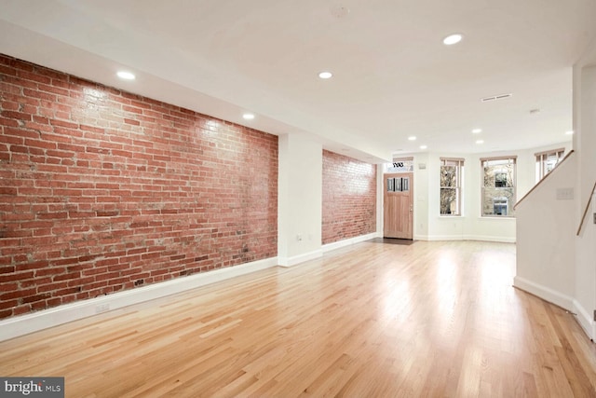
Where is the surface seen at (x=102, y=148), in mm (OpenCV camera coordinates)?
(-2083, -537, 3006)

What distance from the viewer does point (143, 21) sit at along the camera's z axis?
2455mm

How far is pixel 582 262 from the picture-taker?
9.13ft

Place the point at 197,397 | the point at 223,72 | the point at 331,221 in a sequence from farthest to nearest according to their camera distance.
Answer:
the point at 331,221
the point at 223,72
the point at 197,397

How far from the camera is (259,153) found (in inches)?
192

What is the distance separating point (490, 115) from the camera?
491 centimetres

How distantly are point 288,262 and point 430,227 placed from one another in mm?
5480

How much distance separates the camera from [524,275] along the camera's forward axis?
3779 mm

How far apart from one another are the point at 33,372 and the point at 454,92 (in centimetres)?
520

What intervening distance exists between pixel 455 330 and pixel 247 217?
10.5ft

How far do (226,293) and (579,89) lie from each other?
180 inches

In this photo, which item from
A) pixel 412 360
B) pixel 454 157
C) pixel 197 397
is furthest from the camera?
pixel 454 157

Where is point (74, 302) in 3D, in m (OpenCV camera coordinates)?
(-2.22, 1.02, 2.79)

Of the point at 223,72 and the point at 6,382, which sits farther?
the point at 223,72

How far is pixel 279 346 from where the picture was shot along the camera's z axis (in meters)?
2.31

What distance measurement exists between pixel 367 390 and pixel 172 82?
10.5ft

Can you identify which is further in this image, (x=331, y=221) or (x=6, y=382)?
(x=331, y=221)

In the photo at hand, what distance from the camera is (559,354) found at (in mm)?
2174

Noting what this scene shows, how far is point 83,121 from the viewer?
9.40ft

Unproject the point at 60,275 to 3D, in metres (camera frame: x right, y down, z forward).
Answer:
(-2.27, 0.73, 2.70)

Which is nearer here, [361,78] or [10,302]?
[10,302]

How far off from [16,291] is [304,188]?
409cm

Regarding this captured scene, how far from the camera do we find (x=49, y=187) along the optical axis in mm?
2635
